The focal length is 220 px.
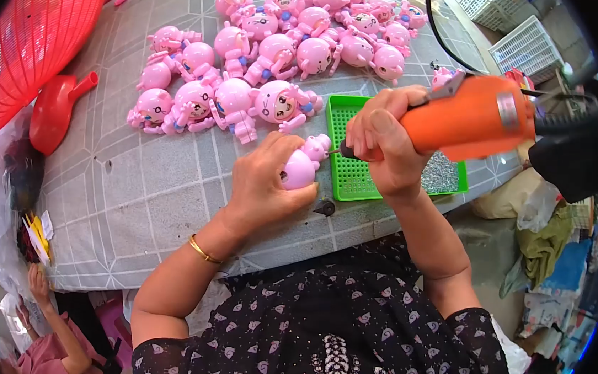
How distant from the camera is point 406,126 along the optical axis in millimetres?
137

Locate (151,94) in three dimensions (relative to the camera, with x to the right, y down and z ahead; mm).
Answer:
(-211, -137, 243)

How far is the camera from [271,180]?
0.228 m

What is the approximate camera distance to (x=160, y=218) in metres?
0.286

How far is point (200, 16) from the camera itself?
0.299m

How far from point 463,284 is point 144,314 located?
1.383ft

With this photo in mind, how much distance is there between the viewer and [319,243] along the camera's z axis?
0.300 m

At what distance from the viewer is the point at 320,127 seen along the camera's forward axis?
31.1cm

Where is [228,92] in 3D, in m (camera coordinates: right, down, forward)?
(-0.089, -0.123, 0.254)

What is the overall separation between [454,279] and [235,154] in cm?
36.1

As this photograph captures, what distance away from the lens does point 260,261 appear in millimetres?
293

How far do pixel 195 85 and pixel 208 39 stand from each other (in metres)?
0.145

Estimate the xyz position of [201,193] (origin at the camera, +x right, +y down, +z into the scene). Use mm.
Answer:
(-140, 9, 293)

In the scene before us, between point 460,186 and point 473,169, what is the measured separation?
88mm

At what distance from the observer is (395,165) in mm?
143

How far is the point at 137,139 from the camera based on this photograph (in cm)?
28.7

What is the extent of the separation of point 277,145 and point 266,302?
171 millimetres
